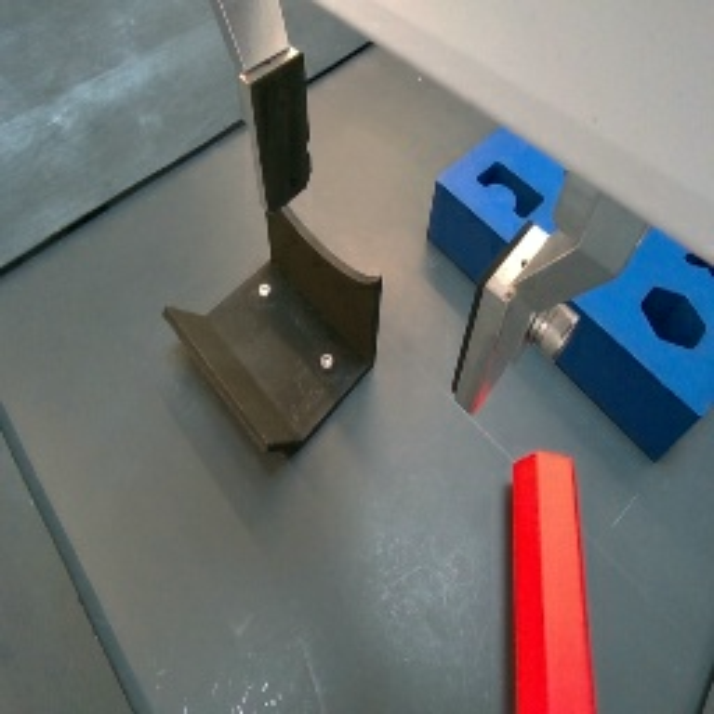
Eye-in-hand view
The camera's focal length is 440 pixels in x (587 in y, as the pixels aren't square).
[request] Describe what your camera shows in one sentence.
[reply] My two gripper fingers are open above a grey surface holding a black bracket-like holder with two screws, a long red faceted bar and a blue block with shaped holes.
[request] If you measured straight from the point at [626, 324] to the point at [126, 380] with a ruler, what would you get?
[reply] 0.367 m
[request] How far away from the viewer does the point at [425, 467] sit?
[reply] 0.306 m
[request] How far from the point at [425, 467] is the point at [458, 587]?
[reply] 0.063 m
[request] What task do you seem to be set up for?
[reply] Probably inserting a peg into a matching hole
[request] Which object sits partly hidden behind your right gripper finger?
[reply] The blue block with holes
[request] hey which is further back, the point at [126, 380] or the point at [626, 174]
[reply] the point at [126, 380]
